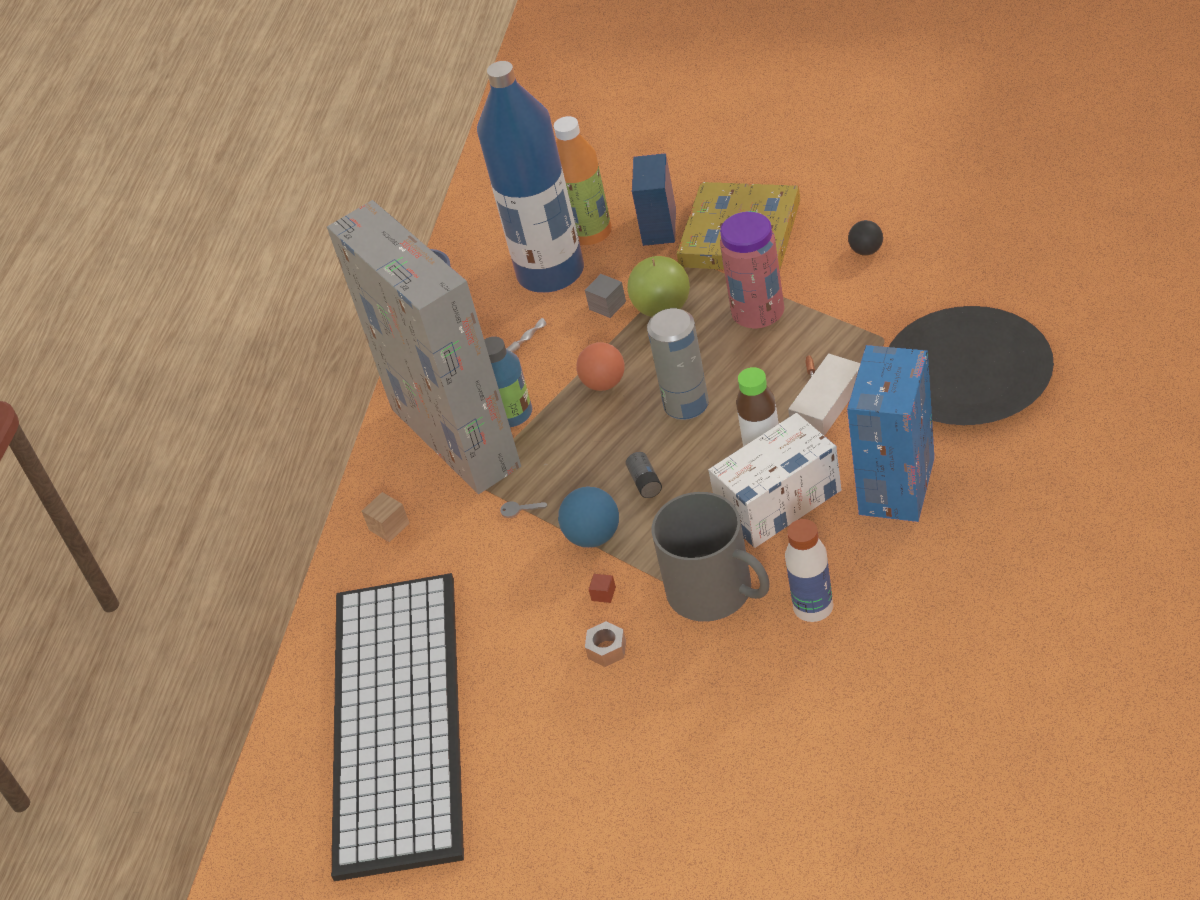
Of pixel <589, 373> and pixel <456, 153>, is the latter farther from the camera?
Yes
camera to the block at pixel <826, 392> distance pls
I need it in cm.
219 cm
At what distance from the camera does the box at pixel <891, 432> appear in cm?
198 cm
What's the range from the camera to the bottle at pixel <582, 182> in cm?
240 cm
Quick check: how far is the block at pixel <826, 392> from the box at pixel <891, 432> in cm?
22 cm
How far does the camera sit from pixel <29, 508> in cm?
336 cm
Is pixel <710, 188> more than 100 cm from where the picture was taken?
Yes
Is the camera more than 400 cm away from pixel <873, 318>?
No
